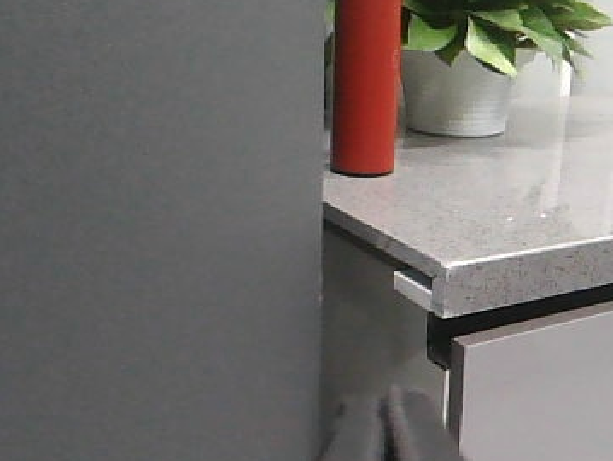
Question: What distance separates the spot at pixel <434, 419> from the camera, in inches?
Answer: 3.9 in.

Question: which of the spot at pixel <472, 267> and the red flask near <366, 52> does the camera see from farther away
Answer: The red flask near <366, 52>.

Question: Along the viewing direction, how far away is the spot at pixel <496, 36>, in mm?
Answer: 983 mm.

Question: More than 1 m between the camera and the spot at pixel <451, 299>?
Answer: No.

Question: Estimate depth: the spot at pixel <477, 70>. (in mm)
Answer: 1033 mm.

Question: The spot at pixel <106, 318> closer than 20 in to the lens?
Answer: Yes.

